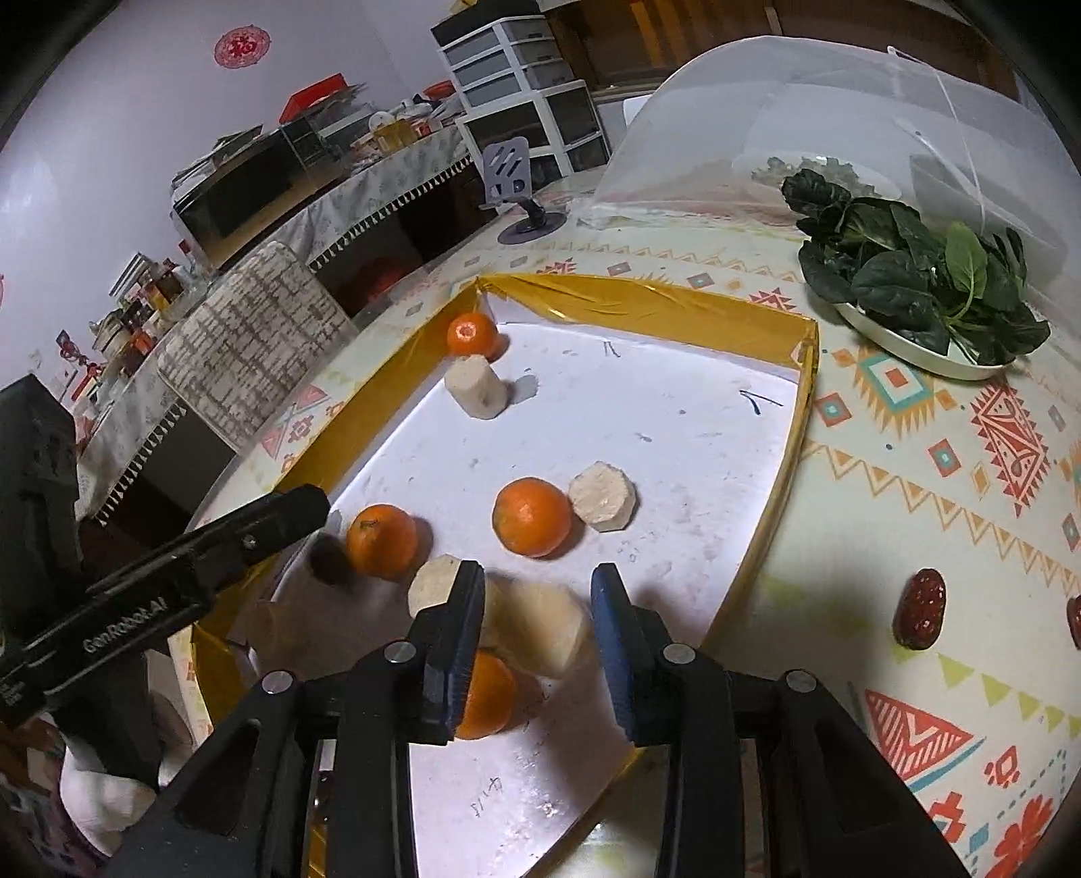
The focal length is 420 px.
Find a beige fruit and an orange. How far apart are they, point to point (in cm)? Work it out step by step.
Beige fruit: pixel (602, 495), depth ≈ 16.8 cm
Orange: pixel (531, 517), depth ≈ 16.0 cm
Gap across the image ≈ 3.0 cm
Depth gap = 16.8 − 16.0 = 0.8 cm
Distance = √(gap across the image² + depth gap²) = √(3.0² + 0.8²) = 3.1 cm
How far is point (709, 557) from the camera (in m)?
0.153
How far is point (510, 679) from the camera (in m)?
0.133
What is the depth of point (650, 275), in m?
0.286
